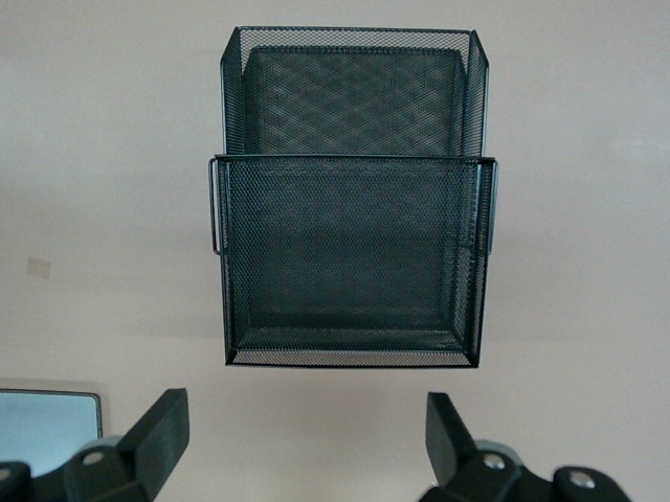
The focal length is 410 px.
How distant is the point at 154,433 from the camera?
121mm

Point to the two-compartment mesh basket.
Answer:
(351, 199)

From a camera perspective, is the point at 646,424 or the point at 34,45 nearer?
the point at 34,45

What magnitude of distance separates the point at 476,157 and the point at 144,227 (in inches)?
16.09

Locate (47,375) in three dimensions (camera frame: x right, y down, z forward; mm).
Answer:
(-404, 172, 558)

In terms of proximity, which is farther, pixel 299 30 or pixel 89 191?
pixel 89 191

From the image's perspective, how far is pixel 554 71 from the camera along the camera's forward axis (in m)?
0.487

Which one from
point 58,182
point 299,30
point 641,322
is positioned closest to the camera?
point 299,30

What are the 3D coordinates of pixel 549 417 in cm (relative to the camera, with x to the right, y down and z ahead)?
(30.0, 23.5, 57.1)

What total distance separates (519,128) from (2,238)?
0.676 metres

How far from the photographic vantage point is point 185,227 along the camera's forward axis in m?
0.520

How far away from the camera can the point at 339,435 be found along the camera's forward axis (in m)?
0.575

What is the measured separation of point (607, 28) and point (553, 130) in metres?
0.128

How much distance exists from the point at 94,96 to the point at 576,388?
0.741m

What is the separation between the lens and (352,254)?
52.2 cm

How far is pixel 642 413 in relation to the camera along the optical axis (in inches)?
22.44

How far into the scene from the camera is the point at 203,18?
1.557 feet

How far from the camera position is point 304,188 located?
506 millimetres
